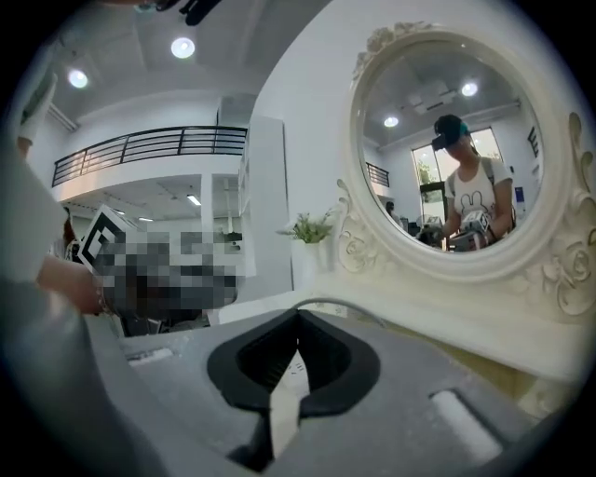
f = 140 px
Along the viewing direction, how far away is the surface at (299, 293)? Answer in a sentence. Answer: The distance between the lens and the surface at (299, 293) is 55.8 centimetres.
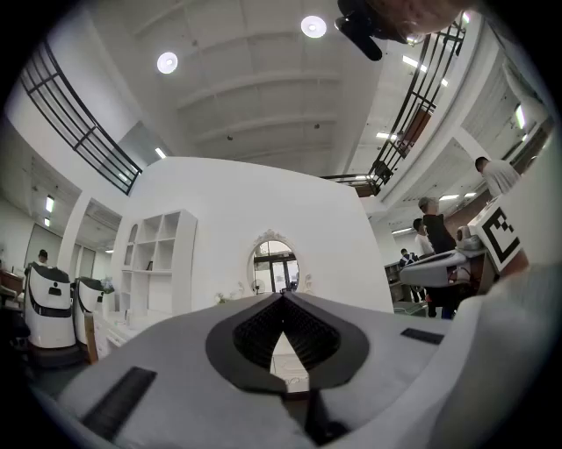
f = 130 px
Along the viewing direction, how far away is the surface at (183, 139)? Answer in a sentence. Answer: The distance between the lens and the surface at (183, 139) is 356.5 centimetres.
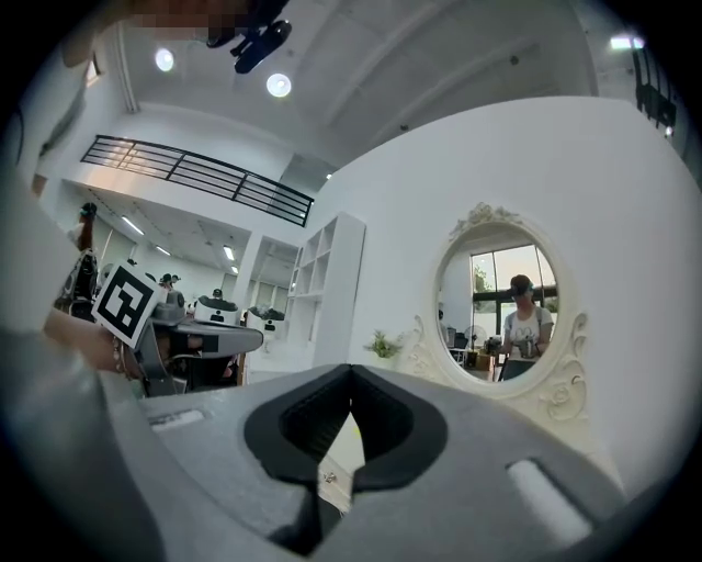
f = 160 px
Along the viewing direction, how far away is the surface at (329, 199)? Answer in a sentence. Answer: The distance between the lens and the surface at (329, 199) is 254.3 centimetres.
